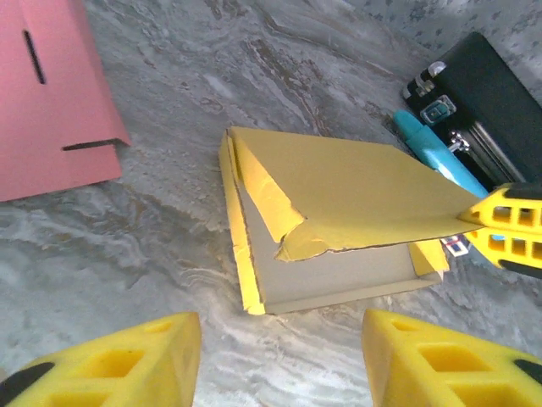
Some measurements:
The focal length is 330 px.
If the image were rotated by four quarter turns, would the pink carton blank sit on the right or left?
left
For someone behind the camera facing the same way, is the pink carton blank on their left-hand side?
yes
